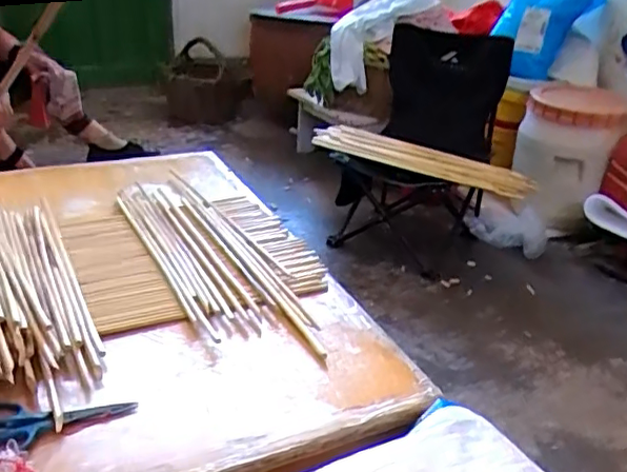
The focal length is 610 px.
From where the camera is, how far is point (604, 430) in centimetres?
100.3

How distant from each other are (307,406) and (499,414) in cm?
46.0

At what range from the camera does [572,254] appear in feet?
4.814

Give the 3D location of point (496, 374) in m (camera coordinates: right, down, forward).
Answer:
(0.332, 0.252, 1.107)

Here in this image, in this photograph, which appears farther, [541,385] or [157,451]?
[541,385]

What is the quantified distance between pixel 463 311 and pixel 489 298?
0.073m

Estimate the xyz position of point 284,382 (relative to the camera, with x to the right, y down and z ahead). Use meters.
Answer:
(-0.035, 0.175, 0.726)

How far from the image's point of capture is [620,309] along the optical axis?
1.286 meters

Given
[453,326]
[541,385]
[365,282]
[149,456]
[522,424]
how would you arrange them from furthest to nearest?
[365,282]
[453,326]
[541,385]
[522,424]
[149,456]

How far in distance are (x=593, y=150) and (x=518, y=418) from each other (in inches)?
28.40

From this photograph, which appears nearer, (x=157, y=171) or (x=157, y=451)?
(x=157, y=451)

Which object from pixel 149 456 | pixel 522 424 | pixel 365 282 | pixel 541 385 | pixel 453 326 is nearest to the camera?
pixel 149 456

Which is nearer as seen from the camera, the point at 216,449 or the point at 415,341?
the point at 216,449

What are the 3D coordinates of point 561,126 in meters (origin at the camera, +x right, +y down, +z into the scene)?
(0.584, -0.257, 1.434)

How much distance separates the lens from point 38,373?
2.380ft

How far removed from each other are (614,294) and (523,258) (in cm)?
23.0

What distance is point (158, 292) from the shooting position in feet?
2.896

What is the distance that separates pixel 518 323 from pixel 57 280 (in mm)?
867

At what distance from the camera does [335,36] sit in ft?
4.530

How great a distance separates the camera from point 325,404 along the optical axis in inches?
27.88

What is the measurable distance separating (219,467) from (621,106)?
1198 millimetres

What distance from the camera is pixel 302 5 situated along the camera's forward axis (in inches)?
56.59

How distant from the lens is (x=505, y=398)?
1053 millimetres
